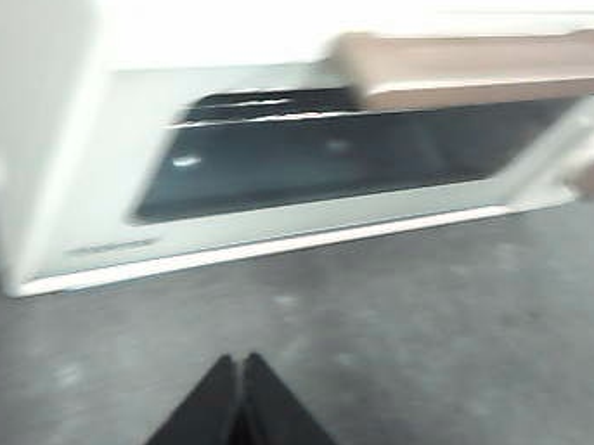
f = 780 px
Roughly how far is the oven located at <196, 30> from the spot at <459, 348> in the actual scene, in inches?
11.8
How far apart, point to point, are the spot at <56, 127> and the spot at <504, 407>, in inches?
12.4
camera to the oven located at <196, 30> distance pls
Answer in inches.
8.9
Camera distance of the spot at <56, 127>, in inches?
9.8
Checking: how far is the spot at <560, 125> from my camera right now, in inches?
16.5
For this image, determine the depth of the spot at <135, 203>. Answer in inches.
12.8
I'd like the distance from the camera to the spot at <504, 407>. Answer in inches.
18.0
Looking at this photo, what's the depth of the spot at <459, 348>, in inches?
18.4
